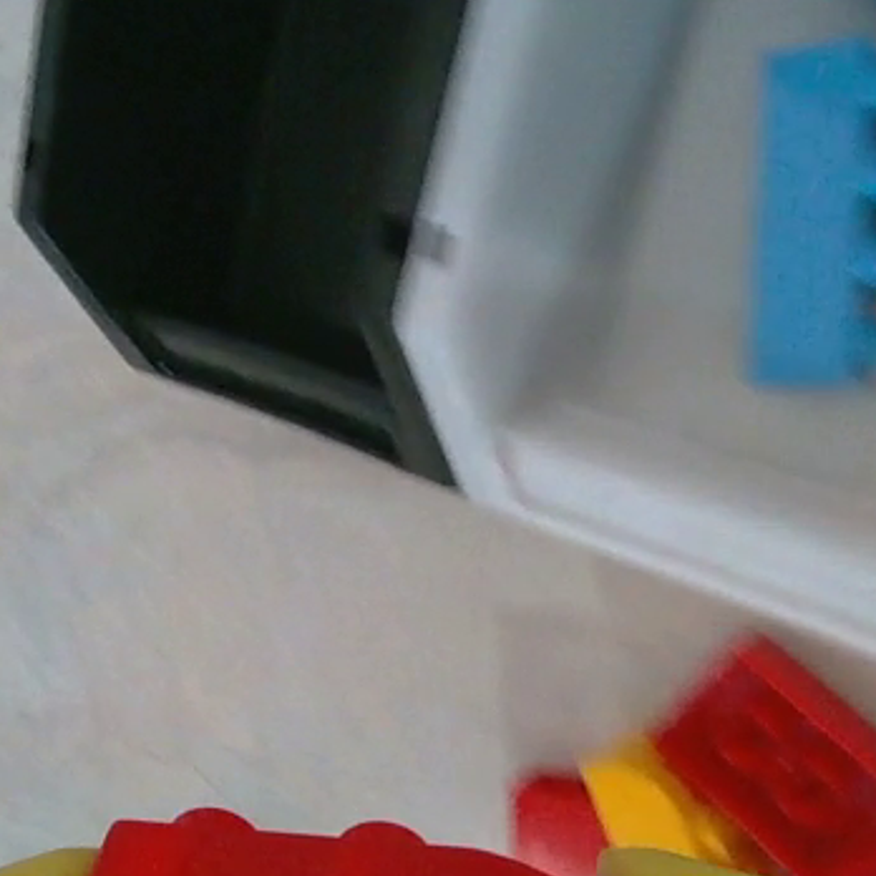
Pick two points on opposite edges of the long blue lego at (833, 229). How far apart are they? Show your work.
Physical size ≈ 6.3 cm
Endpoints: (821, 385), (849, 41)
Apparent size = sqrt((849 - 821)^2 + (385 - 41)^2) = 345 px
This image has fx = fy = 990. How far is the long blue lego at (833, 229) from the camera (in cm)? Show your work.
Distance = focal length * physical size / apparent size = 990 * 6.3 / 345 = 18.1 cm
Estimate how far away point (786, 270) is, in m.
0.190
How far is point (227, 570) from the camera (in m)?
0.332
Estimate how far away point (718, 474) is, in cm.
20.1
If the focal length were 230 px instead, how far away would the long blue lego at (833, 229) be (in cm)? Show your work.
Distance = focal length * physical size / apparent size = 230 * 6.3 / 345 = 4.2 cm
